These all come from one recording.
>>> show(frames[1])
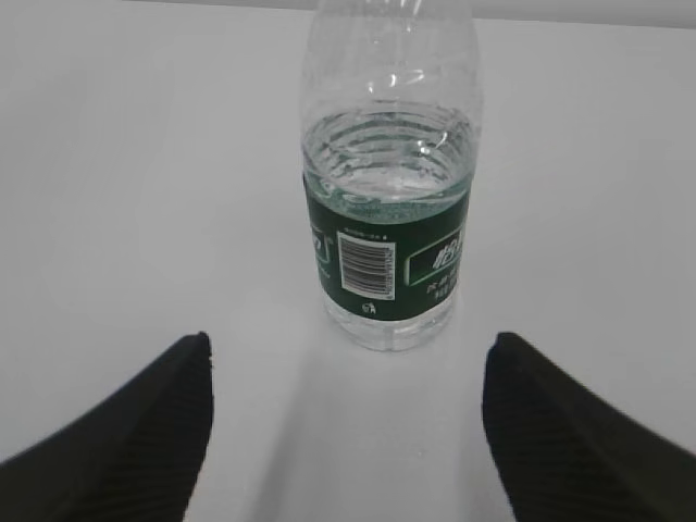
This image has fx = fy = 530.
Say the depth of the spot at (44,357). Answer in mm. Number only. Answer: 234
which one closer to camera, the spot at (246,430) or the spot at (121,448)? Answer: spot at (121,448)
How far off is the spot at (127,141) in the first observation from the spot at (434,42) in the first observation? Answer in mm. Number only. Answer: 252
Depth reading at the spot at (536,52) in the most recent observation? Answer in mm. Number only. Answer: 419
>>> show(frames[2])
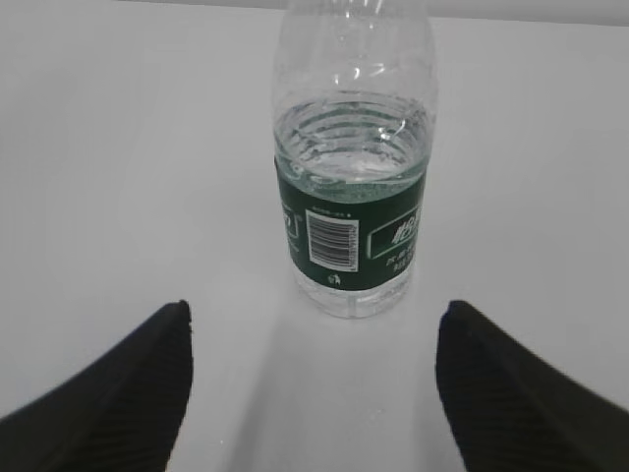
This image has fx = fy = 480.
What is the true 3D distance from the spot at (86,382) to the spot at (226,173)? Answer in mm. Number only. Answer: 237
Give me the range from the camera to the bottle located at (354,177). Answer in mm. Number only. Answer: 167
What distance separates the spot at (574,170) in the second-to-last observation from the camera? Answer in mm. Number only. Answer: 313
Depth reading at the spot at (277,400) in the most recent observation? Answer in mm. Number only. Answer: 202
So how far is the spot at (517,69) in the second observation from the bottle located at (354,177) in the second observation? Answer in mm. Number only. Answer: 287
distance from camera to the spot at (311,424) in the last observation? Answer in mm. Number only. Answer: 194
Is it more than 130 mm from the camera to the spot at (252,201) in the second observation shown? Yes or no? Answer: yes
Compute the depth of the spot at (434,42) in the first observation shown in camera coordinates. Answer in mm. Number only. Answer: 440
